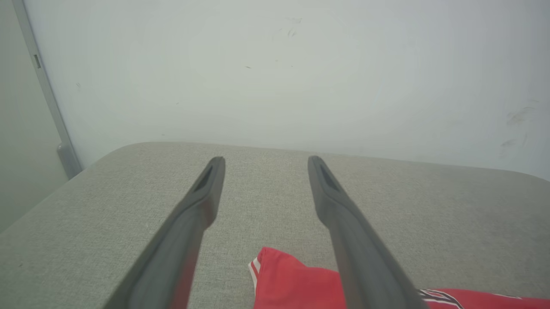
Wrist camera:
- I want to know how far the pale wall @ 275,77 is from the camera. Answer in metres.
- 0.592 metres
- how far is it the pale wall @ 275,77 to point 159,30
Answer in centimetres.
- 32.9 centimetres
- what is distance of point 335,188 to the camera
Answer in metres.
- 0.081 metres
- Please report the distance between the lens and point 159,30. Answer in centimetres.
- 54.9 centimetres
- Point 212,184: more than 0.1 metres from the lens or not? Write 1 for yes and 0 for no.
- 0
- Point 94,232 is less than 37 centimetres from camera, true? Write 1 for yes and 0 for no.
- 1
